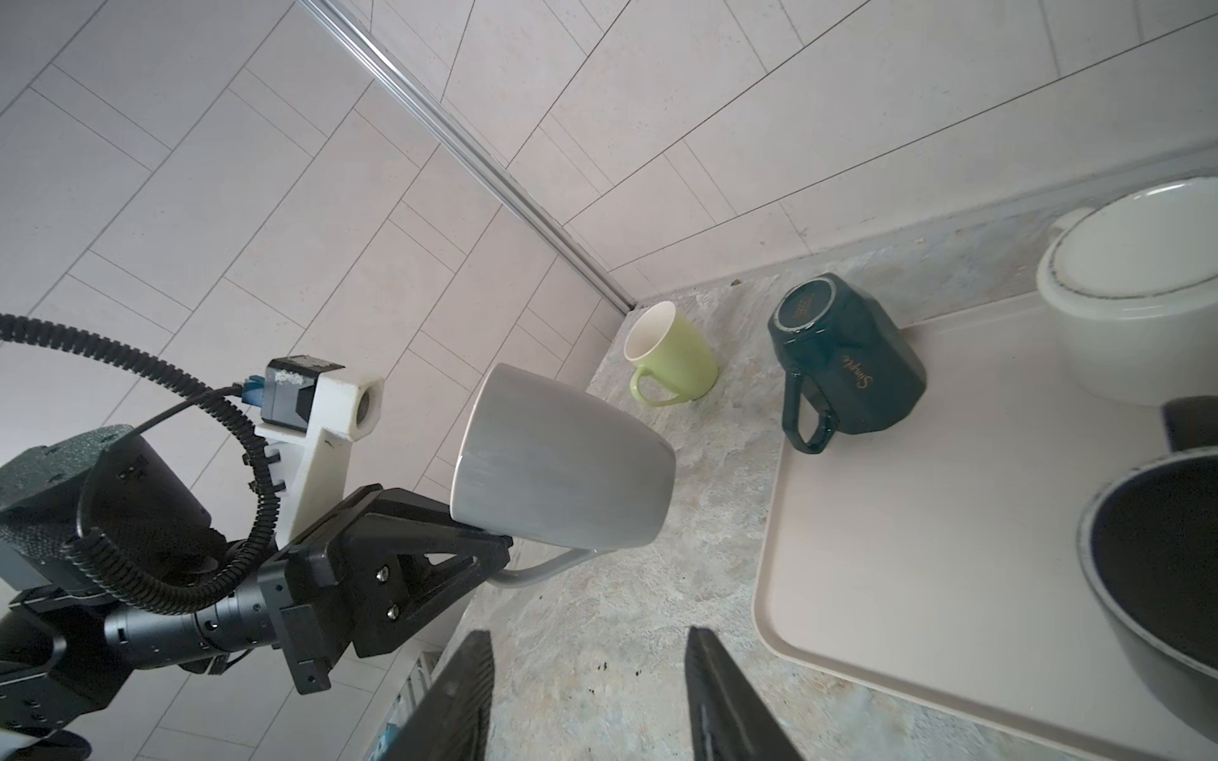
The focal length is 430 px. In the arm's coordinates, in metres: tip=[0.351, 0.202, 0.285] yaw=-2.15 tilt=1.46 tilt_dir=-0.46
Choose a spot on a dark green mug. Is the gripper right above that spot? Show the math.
Dark green mug: pixel (852, 366)
Going straight down, the gripper lands: below the picture
Error right in the picture ~ 0.085 m
Error up in the picture ~ 0.234 m
Picture right, in the arm's axes = (cos(yaw), sin(yaw)) = (cos(-2.15), sin(-2.15)) = (-0.547, -0.837)
Picture up, in the arm's axes = (-sin(yaw), cos(yaw)) = (0.837, -0.547)
Move = error right * picture right + error up * picture up = 0.085 * (-0.547, -0.837) + 0.234 * (0.837, -0.547) = (0.149, -0.199) m
New position = tip + move = (0.351, 0.202) + (0.149, -0.199) = (0.500, 0.003) m
Length of the move = sqrt(0.149**2 + (-0.199)**2) = 0.249 m
Lined up (within 0.02 m)? 0.249 >= 0.02, so no
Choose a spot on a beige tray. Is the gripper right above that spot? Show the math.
Beige tray: pixel (923, 590)
Going straight down, the gripper lands: below the picture
Error right in the picture ~ 0.037 m
Error up in the picture ~ 0.116 m
Picture right, in the arm's axes = (cos(yaw), sin(yaw)) = (cos(-2.15), sin(-2.15)) = (-0.547, -0.837)
Picture up, in the arm's axes = (-sin(yaw), cos(yaw)) = (0.837, -0.547)
Move = error right * picture right + error up * picture up = 0.037 * (-0.547, -0.837) + 0.116 * (0.837, -0.547) = (0.077, -0.094) m
New position = tip + move = (0.351, 0.202) + (0.077, -0.094) = (0.428, 0.108) m
Length of the move = sqrt(0.077**2 + (-0.094)**2) = 0.122 m
Lined up (within 0.02 m)? 0.122 >= 0.02, so no
